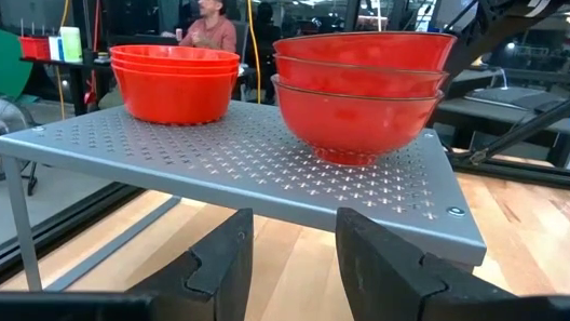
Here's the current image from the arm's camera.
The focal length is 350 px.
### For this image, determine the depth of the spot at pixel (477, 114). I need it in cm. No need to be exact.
107

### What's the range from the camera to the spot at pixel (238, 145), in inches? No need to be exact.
11

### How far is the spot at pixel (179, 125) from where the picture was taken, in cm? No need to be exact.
32

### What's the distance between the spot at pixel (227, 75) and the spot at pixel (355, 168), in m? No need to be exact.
0.16

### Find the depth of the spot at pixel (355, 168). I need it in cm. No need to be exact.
25

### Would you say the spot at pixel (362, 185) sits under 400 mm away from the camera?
Yes

